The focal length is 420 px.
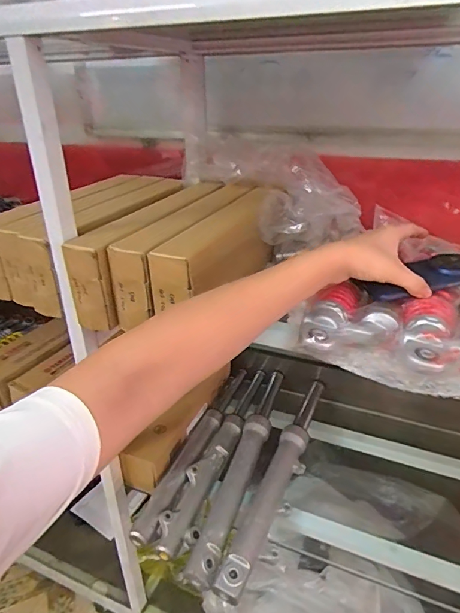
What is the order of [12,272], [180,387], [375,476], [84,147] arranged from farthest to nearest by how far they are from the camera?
1. [84,147]
2. [375,476]
3. [12,272]
4. [180,387]

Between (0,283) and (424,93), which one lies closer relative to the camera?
(0,283)

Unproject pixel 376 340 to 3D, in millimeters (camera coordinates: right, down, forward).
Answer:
(165, 39, 470)

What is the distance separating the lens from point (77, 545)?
1.043 m

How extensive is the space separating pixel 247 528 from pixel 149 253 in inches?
17.45

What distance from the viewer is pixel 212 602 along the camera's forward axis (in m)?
0.828

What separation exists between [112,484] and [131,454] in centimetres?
9.6

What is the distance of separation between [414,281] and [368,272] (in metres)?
0.059

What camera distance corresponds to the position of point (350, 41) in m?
0.668

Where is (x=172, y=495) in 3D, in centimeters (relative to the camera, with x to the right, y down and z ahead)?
(-9.5, 31.2, 68.7)

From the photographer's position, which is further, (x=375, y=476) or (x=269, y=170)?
(x=375, y=476)

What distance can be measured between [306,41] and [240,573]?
818 mm

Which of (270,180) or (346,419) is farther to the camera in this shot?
(346,419)

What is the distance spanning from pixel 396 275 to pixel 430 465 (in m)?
0.521

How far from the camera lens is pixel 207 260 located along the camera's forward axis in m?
0.492

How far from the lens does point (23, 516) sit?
0.918 ft

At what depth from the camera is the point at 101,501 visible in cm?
109.3

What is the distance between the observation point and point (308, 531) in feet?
2.234

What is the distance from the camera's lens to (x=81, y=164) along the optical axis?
1045 mm

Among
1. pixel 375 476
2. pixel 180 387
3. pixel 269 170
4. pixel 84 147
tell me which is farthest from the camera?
pixel 84 147

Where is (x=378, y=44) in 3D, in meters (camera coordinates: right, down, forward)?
(0.235, -0.414, 0.660)

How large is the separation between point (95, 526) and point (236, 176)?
2.991 ft

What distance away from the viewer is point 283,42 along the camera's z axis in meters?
0.686
